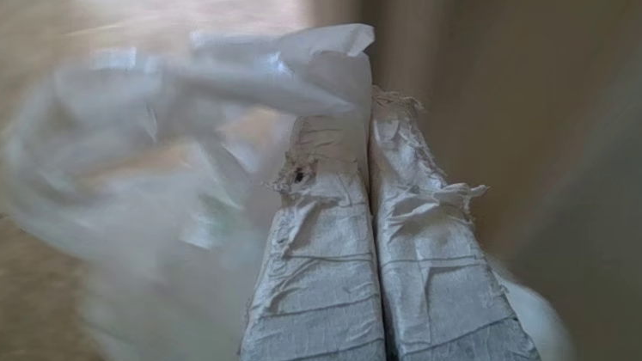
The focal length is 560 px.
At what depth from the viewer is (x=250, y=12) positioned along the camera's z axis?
89.8 centimetres

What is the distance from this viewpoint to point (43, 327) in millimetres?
702

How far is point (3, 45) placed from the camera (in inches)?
35.37

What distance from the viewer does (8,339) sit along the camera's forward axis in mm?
698

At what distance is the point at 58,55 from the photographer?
2.903ft

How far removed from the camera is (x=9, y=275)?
0.732 meters

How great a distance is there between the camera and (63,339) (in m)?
0.695

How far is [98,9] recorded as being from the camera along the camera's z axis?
0.920 metres
